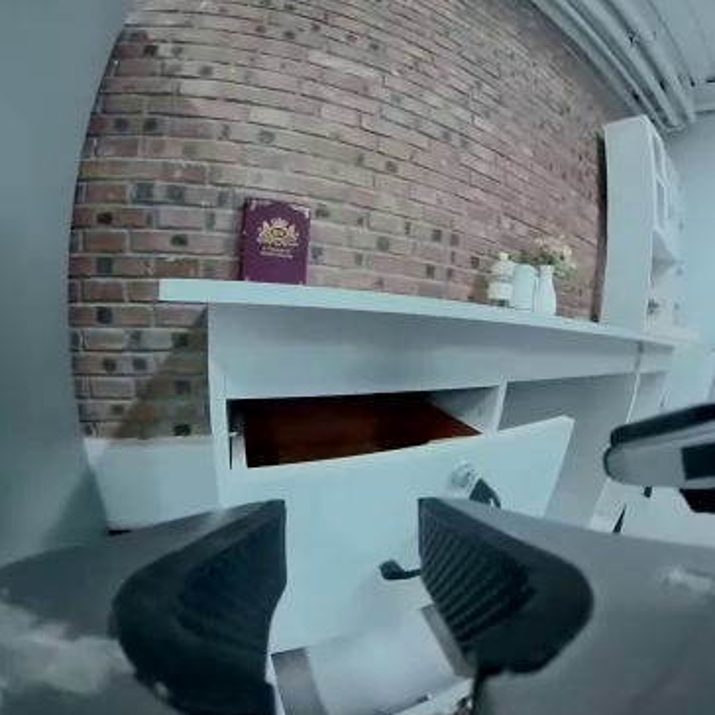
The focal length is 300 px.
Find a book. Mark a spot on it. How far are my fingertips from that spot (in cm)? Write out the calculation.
Where the fingertips would meet: pixel (369, 488), depth ≈ 11.0 cm
Book: pixel (277, 240), depth ≈ 66.7 cm
Forward = object depth - fingertip depth = 66.7 - 11.0 = 55.7 cm
Right of the fingertips ≈ -17.5 cm
Down from the fingertips ≈ -31.7 cm
Total distance = √(forward² + right² + down²) = √(55.7² + (-17.5)² + (-31.7)²) = 66.4 cm
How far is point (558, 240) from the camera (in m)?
0.904
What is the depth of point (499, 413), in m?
0.339
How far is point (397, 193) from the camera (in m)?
0.803
